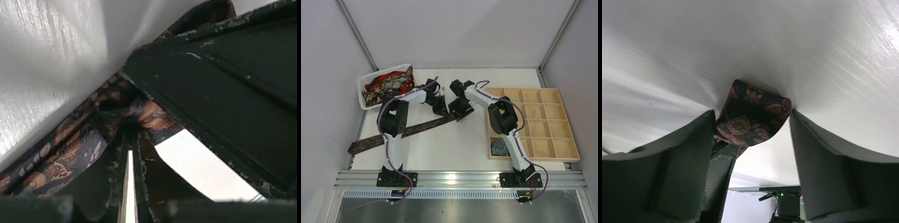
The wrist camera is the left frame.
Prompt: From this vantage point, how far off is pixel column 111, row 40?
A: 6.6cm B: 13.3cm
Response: B

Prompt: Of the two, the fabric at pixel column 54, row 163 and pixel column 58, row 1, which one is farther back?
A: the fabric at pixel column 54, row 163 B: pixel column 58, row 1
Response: A

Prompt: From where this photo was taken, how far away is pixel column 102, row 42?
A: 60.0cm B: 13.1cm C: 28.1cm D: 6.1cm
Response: B

